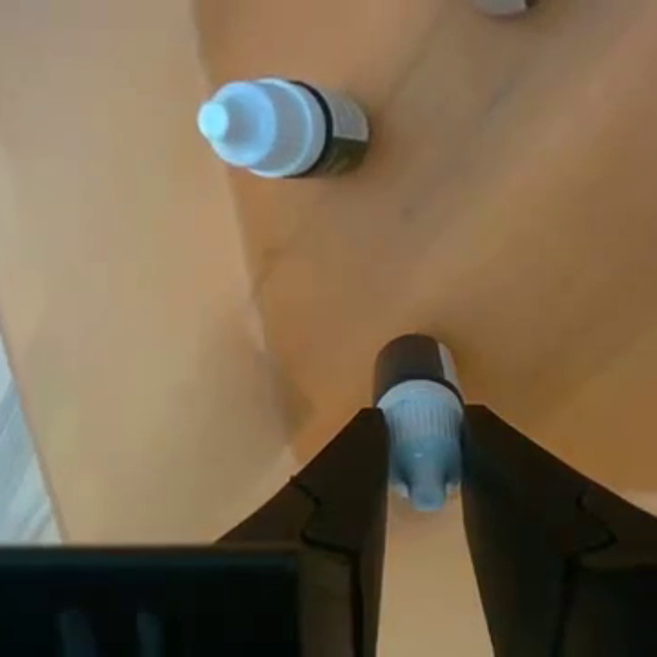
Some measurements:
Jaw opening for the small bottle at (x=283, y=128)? I'd put it at 0.017m.
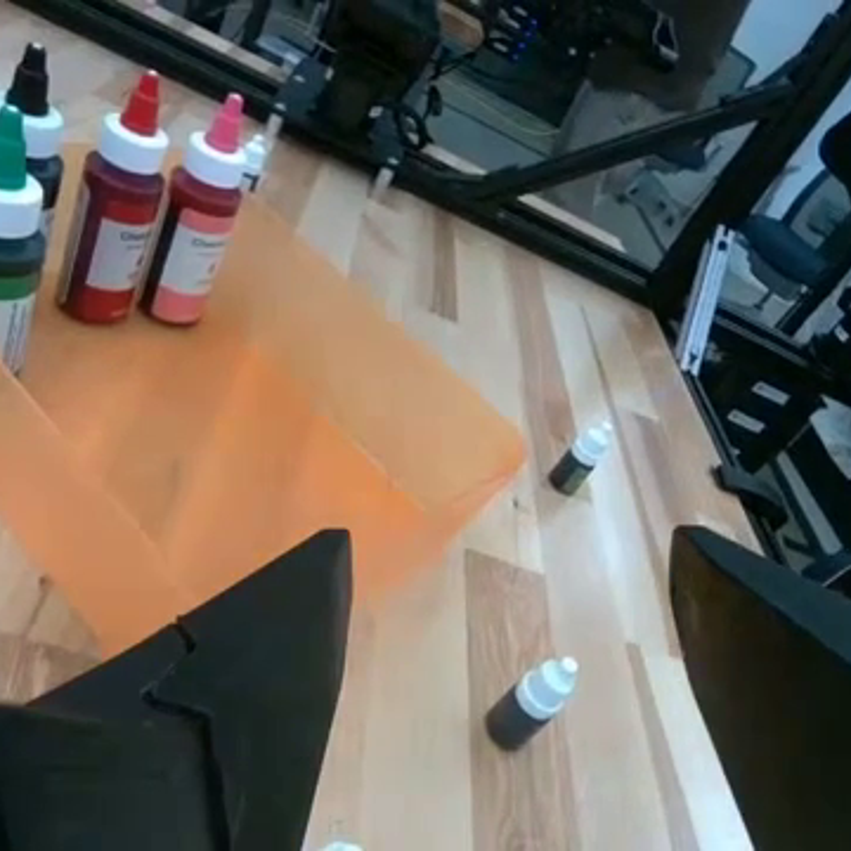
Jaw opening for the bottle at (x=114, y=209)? I'd put it at 0.035m.
